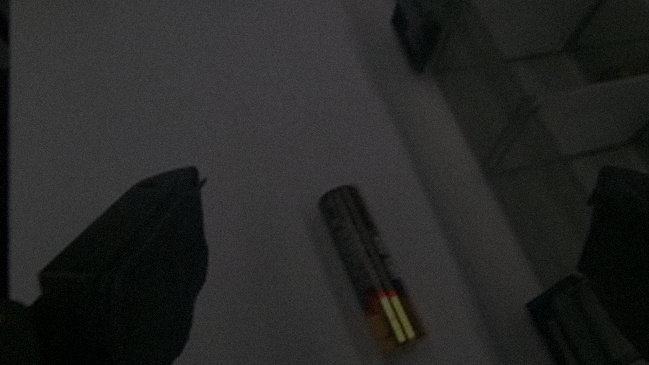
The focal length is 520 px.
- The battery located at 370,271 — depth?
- 142 millimetres
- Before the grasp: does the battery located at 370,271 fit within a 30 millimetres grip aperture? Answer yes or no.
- yes
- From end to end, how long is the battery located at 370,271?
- 49 millimetres
